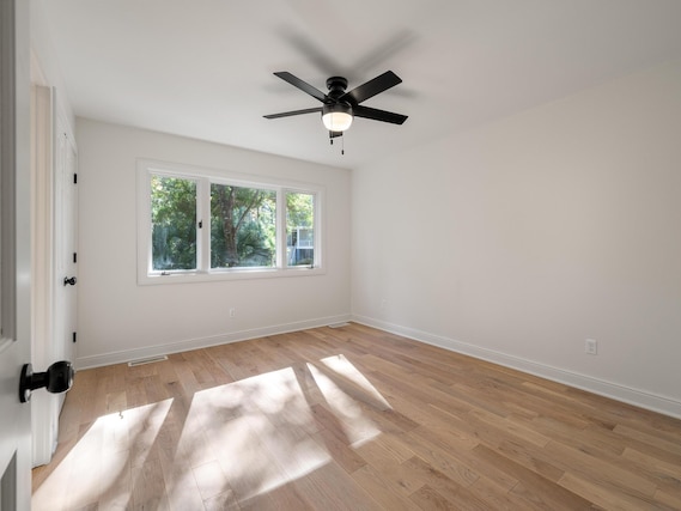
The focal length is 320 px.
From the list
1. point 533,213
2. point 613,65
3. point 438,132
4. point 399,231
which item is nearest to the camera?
point 613,65

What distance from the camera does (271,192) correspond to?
179 inches

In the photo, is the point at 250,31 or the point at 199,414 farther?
the point at 199,414

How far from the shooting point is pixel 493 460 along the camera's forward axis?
1805mm

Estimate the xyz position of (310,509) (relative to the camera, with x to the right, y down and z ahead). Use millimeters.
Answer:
(-137, 1183, 1517)

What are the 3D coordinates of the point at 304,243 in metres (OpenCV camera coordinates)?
(-0.53, -0.18, 4.91)

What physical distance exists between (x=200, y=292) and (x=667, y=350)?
14.3ft

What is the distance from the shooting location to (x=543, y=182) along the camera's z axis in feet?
9.43

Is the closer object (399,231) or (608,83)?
(608,83)

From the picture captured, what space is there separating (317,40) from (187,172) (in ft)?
8.01

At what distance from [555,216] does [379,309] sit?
259 cm

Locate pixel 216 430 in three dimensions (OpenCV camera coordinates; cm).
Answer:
(-81, 114, 216)

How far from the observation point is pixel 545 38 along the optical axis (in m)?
1.96

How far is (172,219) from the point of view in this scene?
3.83 metres

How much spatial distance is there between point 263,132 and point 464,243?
252cm

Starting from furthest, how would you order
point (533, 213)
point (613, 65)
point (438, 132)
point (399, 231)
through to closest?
point (399, 231), point (438, 132), point (533, 213), point (613, 65)

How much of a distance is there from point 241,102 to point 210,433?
2.59 m

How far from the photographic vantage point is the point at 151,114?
3144 mm

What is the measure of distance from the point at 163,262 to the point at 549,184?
4079mm

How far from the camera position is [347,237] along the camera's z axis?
5.19 m

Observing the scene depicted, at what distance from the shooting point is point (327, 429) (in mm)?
2145

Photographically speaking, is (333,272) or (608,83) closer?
(608,83)

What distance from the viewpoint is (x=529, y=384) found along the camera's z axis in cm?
275
